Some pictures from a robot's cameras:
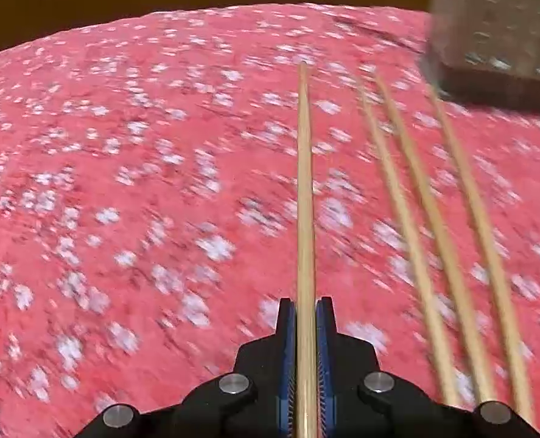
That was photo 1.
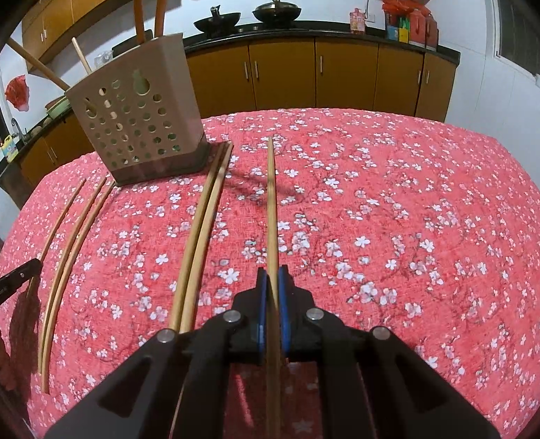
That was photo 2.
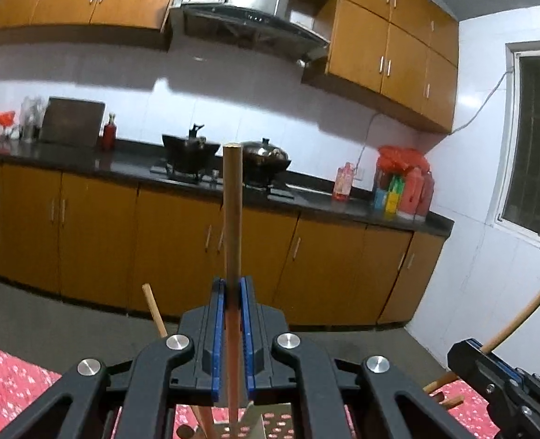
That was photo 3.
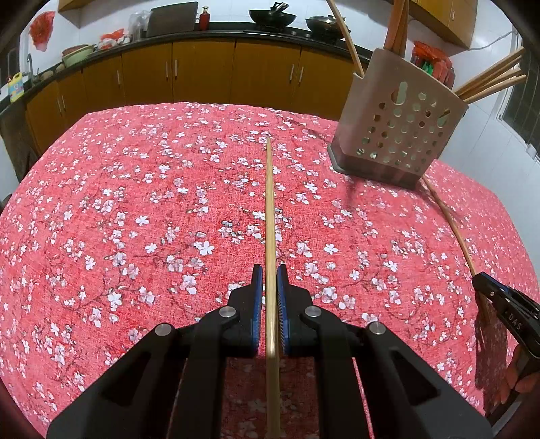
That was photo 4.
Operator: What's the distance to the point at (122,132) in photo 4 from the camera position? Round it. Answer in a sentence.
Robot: The point at (122,132) in photo 4 has a depth from the camera of 0.22 meters.
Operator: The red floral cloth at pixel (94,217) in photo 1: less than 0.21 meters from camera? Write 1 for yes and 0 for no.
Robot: 1
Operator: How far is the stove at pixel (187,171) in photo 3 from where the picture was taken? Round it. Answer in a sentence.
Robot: In camera coordinates, the stove at pixel (187,171) in photo 3 has a depth of 1.41 meters.
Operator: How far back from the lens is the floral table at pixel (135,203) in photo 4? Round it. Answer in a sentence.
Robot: The camera's distance to the floral table at pixel (135,203) in photo 4 comes out to 0.15 meters.
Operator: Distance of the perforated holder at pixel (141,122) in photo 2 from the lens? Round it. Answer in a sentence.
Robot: Measured from the camera, the perforated holder at pixel (141,122) in photo 2 is 0.16 meters away.
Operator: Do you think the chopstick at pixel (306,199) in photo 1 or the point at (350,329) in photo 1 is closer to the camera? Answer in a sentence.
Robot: Comparing how far the chopstick at pixel (306,199) in photo 1 and the point at (350,329) in photo 1 are from the camera, the nearer is the point at (350,329) in photo 1.
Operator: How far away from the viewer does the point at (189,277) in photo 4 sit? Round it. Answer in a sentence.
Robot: The distance between the lens and the point at (189,277) in photo 4 is 0.12 meters.
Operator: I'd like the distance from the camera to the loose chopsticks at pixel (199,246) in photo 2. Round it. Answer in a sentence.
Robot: The depth of the loose chopsticks at pixel (199,246) in photo 2 is 0.15 meters.
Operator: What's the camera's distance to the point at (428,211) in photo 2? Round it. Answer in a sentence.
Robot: The camera sees the point at (428,211) in photo 2 at a depth of 0.15 meters.
